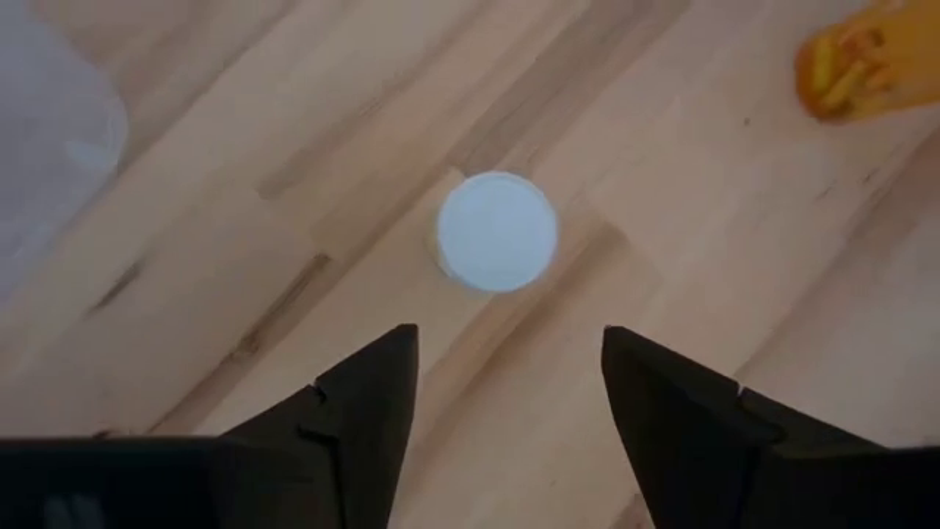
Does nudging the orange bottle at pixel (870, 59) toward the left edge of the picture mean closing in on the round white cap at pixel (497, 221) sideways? yes
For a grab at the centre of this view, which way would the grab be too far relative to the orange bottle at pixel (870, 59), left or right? left
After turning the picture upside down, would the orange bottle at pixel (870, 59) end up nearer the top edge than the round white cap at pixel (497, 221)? no
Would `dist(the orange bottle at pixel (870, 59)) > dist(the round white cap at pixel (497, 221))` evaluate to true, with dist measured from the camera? yes
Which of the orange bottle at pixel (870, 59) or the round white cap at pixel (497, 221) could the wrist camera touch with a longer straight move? the orange bottle
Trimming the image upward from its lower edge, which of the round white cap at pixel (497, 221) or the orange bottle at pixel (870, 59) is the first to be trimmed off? the round white cap
